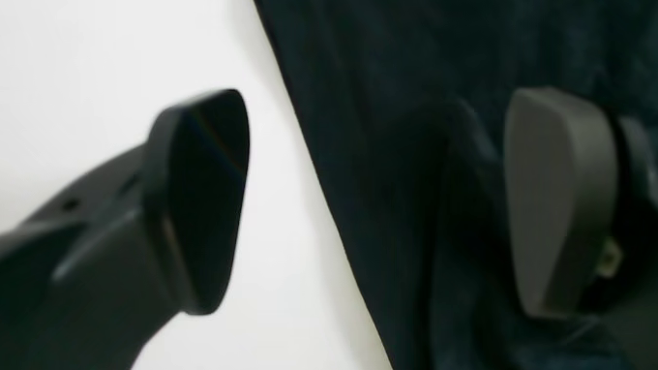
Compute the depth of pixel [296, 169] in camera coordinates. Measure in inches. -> Around 8 in.
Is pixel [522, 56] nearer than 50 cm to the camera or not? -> Yes.
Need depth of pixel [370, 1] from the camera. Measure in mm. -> Around 190 mm.
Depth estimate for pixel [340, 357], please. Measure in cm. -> Around 22 cm.
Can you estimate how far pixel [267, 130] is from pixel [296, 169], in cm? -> Around 2 cm.
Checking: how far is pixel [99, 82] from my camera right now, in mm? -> Around 207 mm.
